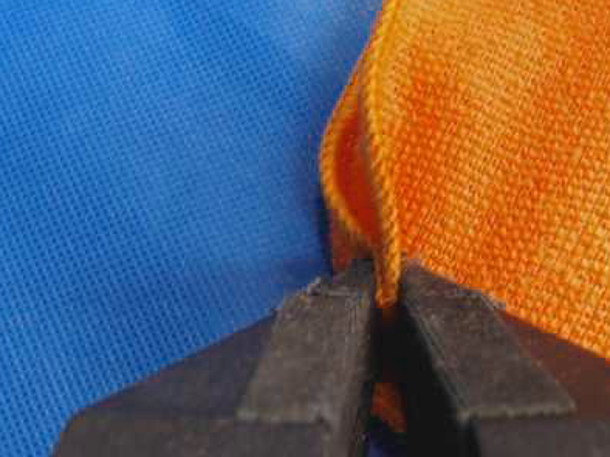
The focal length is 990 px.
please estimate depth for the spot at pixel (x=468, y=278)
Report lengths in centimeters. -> The camera is 16.7 cm from the spot at pixel (x=468, y=278).
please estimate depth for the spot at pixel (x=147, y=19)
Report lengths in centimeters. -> The camera is 18.8 cm from the spot at pixel (x=147, y=19).
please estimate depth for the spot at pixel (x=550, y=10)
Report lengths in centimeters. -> The camera is 18.0 cm from the spot at pixel (x=550, y=10).
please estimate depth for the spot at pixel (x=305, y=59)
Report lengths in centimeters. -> The camera is 18.0 cm from the spot at pixel (x=305, y=59).
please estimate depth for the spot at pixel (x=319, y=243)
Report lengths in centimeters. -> The camera is 16.5 cm from the spot at pixel (x=319, y=243).
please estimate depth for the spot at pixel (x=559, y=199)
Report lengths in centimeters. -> The camera is 16.9 cm from the spot at pixel (x=559, y=199).
